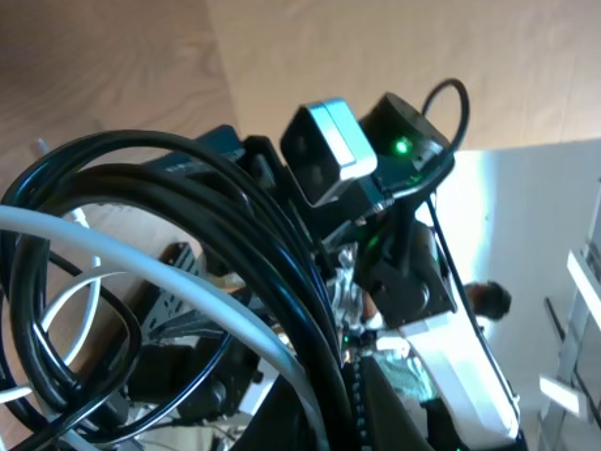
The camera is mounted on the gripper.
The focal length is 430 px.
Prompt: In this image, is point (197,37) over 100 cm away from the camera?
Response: no

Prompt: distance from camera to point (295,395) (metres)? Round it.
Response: Depth: 0.07 m.

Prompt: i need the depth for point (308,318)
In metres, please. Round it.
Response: Looks like 0.08 m.

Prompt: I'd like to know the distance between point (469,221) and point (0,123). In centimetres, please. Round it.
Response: Roughly 328 cm in a straight line.

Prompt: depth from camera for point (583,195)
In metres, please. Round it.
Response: I'd estimate 3.03 m.

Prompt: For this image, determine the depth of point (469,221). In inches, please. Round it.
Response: I'd estimate 128 in.

